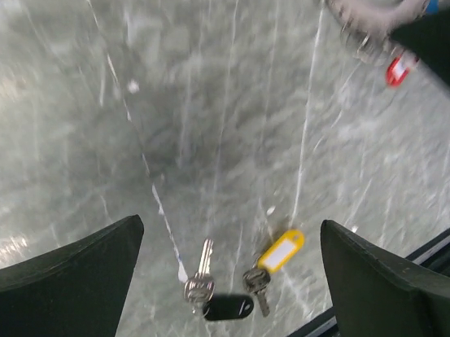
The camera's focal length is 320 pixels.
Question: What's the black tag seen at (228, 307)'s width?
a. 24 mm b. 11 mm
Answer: a. 24 mm

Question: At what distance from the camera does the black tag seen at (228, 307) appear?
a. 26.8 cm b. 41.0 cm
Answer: a. 26.8 cm

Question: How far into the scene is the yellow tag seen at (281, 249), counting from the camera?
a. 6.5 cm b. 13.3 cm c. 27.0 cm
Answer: c. 27.0 cm

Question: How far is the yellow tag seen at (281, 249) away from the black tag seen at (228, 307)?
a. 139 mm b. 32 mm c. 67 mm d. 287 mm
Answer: c. 67 mm

